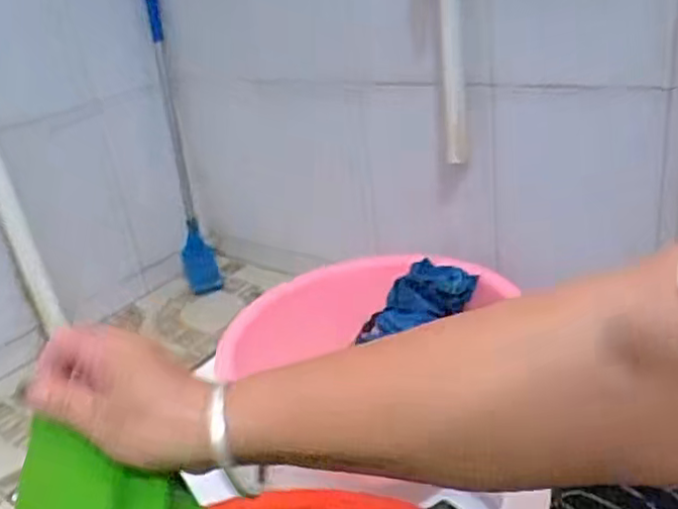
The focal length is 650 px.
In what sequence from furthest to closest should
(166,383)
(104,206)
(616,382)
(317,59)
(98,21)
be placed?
(104,206) → (98,21) → (317,59) → (166,383) → (616,382)

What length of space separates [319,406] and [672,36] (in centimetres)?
73.5

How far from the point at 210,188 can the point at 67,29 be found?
35.6 cm

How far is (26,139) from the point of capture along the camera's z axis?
1.016 meters

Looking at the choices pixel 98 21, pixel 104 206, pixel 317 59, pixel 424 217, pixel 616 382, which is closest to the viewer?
pixel 616 382

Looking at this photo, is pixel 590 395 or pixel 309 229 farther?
pixel 309 229

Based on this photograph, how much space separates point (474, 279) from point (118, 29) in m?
0.677

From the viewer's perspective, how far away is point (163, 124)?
1.119 meters

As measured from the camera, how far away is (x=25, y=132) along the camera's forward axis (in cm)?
101.4

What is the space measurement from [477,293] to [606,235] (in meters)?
0.629

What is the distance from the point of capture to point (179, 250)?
1.204m

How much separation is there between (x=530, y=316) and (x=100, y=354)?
8.73 inches

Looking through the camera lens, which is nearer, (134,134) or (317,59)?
(317,59)

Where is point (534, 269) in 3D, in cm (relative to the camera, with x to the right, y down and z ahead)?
(42.1, 3.2, 140.7)

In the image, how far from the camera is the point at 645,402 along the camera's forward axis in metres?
0.267

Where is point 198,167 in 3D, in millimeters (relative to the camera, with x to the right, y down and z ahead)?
(-266, -165, 1236)

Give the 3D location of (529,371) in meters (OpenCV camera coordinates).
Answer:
(0.083, 0.051, 0.283)

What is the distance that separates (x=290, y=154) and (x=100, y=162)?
32.7 cm

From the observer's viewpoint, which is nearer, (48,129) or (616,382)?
(616,382)

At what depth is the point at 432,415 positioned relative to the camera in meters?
0.296

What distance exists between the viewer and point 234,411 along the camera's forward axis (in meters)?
0.323

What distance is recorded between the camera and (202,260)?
1208 millimetres

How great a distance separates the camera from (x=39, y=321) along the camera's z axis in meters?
1.015
